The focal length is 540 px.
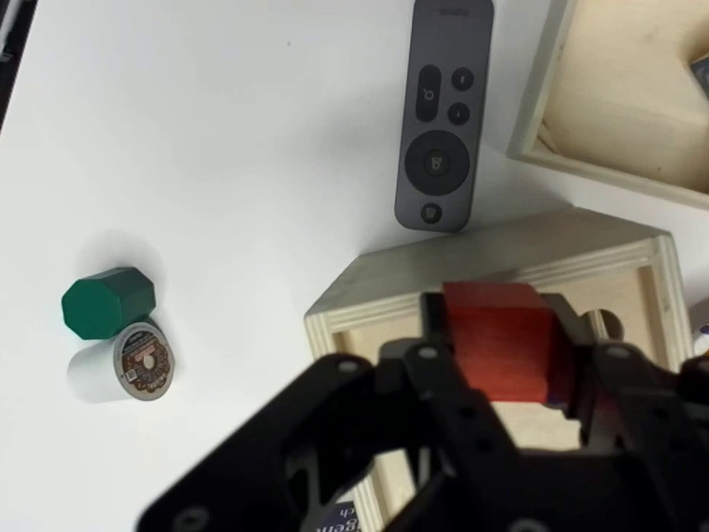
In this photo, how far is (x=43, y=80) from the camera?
357mm

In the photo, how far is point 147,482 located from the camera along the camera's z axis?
1.317 feet

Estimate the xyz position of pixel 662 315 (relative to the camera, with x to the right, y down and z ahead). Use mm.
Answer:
(112, 18, 190)

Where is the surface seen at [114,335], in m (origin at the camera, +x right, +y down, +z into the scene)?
(-0.145, 0.042, 0.339)

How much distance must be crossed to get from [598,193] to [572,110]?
52 millimetres

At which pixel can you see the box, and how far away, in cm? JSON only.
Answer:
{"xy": [622, 289], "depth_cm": 19.8}

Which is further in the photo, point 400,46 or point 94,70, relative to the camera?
point 94,70

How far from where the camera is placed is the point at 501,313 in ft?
0.48

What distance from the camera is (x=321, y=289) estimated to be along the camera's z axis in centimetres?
35.4

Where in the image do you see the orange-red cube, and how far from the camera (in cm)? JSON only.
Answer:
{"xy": [501, 351], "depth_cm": 14.5}

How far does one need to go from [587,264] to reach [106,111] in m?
0.31

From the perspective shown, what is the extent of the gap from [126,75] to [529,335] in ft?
1.02

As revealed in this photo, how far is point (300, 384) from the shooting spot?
0.11m

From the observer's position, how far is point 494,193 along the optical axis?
32.7 centimetres

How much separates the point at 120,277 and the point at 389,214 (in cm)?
17.2

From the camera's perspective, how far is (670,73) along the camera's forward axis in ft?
0.98

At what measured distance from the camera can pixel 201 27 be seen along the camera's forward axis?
1.102ft

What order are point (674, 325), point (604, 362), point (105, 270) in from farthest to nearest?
point (105, 270) → point (674, 325) → point (604, 362)

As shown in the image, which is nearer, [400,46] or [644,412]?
[644,412]
